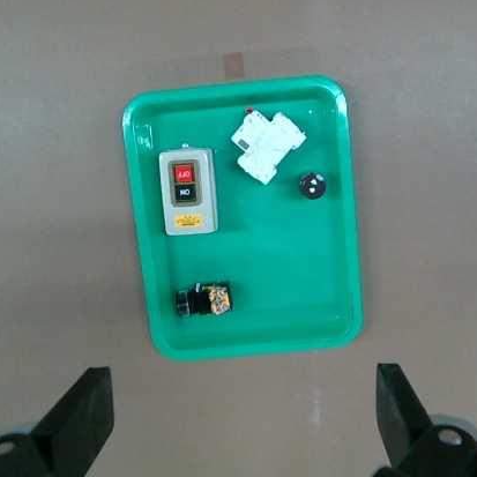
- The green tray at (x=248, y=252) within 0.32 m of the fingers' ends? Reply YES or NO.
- NO
